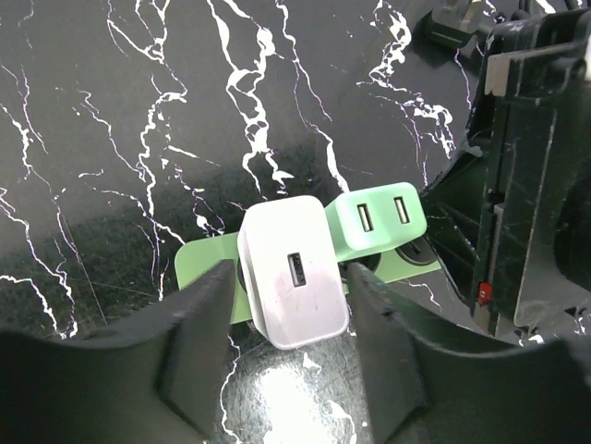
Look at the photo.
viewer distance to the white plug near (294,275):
13 centimeters.
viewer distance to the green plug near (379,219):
15 centimeters.
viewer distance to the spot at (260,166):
23 centimeters.
